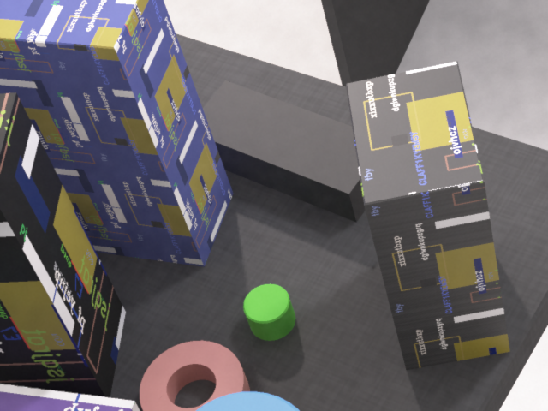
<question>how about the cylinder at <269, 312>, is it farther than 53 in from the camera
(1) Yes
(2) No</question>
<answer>(2) No</answer>
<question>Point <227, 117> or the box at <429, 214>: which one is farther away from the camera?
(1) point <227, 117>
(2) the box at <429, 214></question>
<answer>(1) point <227, 117></answer>
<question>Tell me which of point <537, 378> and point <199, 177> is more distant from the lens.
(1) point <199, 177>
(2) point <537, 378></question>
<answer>(2) point <537, 378></answer>
